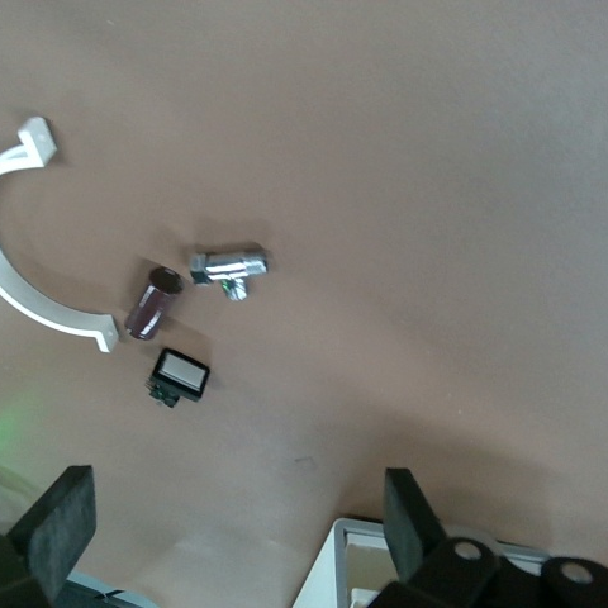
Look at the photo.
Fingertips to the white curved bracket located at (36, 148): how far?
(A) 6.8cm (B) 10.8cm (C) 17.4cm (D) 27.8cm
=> (D) 27.8cm
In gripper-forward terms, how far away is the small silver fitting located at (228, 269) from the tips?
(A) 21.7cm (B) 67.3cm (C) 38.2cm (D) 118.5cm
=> (A) 21.7cm
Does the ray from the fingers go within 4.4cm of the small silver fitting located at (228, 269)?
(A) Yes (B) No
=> (B) No
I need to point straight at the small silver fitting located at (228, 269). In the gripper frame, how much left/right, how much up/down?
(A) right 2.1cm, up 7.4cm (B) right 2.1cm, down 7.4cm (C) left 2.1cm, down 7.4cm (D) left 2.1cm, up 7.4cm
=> (D) left 2.1cm, up 7.4cm
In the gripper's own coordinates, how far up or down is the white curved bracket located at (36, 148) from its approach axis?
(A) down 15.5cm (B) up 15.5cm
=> (B) up 15.5cm
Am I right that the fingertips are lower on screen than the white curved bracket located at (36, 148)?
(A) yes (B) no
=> (A) yes
